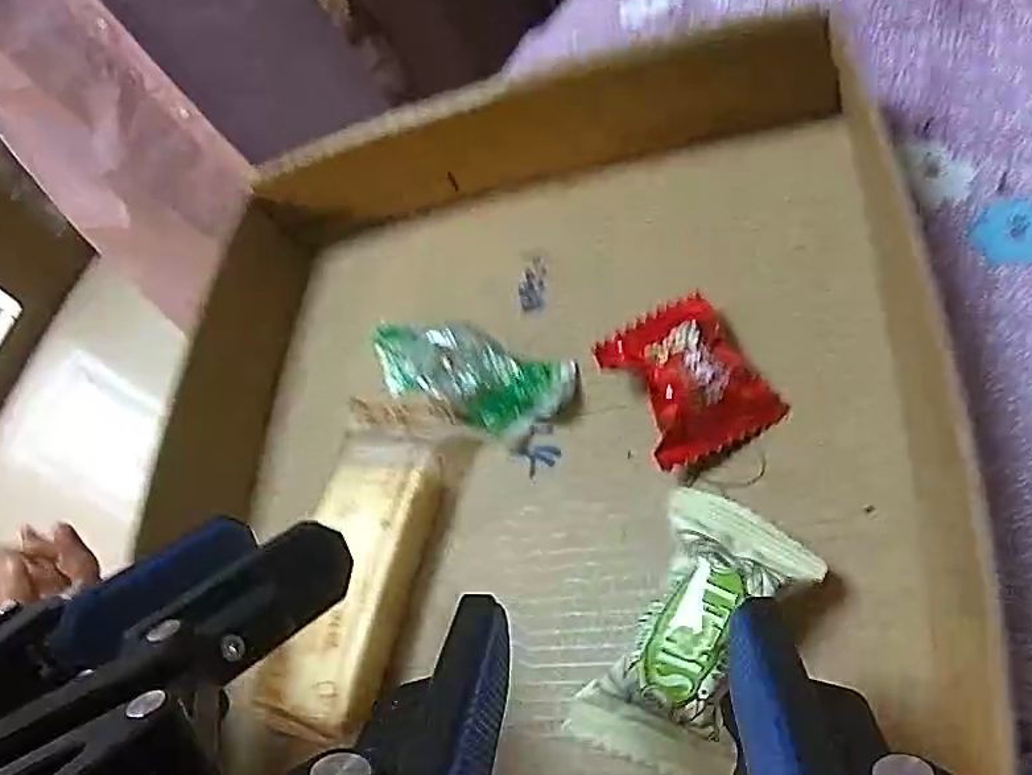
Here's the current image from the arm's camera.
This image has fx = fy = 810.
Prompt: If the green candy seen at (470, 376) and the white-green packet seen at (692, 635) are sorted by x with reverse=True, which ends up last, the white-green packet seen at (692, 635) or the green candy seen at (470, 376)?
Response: The green candy.

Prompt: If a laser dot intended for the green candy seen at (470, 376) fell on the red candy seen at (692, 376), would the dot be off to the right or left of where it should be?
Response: Right.

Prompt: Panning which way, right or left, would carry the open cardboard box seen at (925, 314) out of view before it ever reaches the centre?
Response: Left.

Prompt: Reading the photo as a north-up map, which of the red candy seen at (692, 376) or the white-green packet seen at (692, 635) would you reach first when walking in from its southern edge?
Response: The white-green packet.

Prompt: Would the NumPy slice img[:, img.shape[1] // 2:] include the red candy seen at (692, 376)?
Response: Yes.

